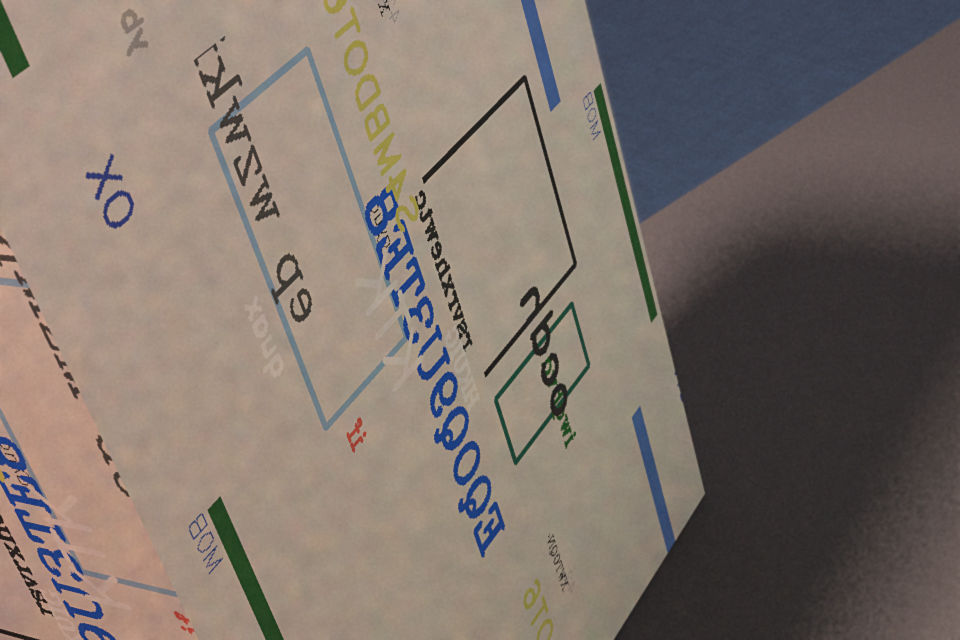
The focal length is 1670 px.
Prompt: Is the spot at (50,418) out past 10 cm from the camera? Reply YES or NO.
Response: YES

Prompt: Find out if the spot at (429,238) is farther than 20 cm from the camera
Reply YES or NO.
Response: YES

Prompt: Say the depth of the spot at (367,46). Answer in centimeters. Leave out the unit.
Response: 30.4

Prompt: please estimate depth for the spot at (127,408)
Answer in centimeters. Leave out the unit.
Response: 26.1

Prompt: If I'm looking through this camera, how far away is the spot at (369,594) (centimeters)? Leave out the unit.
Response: 32.0

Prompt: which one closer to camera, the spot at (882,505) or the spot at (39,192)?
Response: spot at (39,192)

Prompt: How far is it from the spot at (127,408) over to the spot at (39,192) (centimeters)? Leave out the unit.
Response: 3.8

